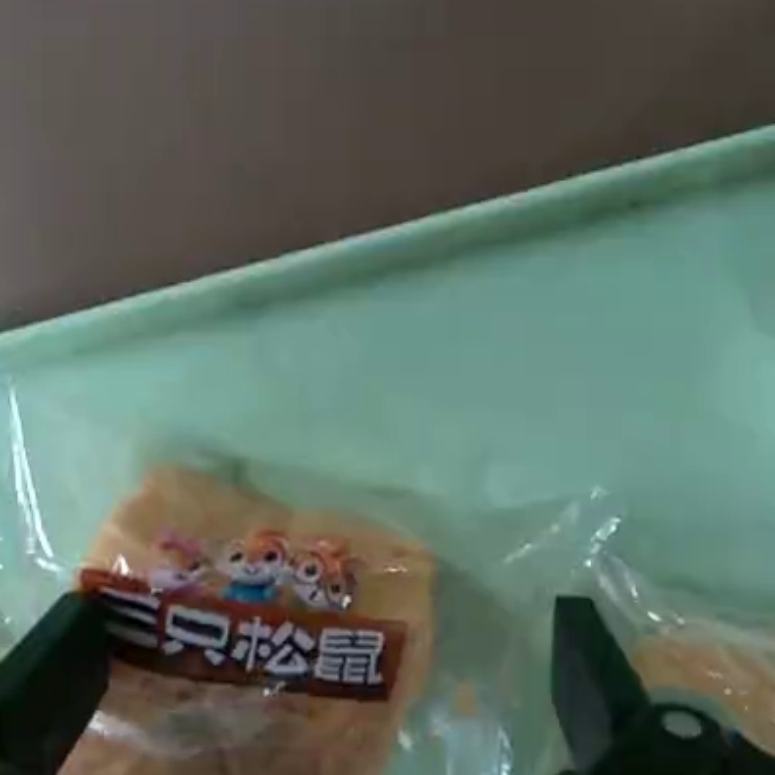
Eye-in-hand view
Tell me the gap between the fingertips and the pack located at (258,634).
approx 1.9 cm
